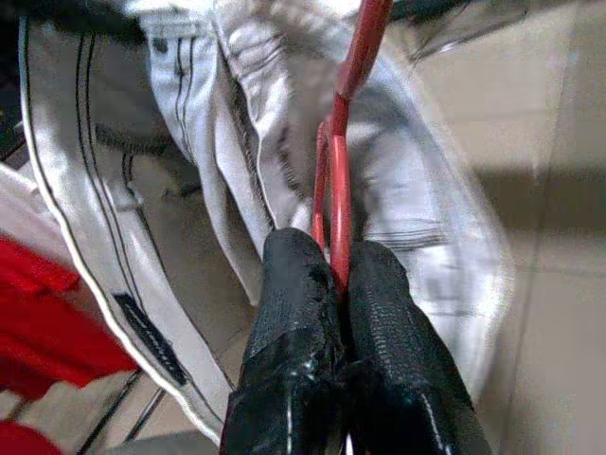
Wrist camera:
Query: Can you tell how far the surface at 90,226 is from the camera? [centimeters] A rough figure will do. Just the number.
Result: 23
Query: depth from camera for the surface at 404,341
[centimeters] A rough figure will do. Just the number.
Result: 6
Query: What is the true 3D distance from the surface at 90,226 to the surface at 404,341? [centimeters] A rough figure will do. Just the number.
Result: 22
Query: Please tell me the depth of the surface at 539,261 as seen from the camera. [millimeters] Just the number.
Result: 813
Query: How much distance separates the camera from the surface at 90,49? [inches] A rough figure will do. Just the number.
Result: 9
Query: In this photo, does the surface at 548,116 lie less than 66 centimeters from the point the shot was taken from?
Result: No
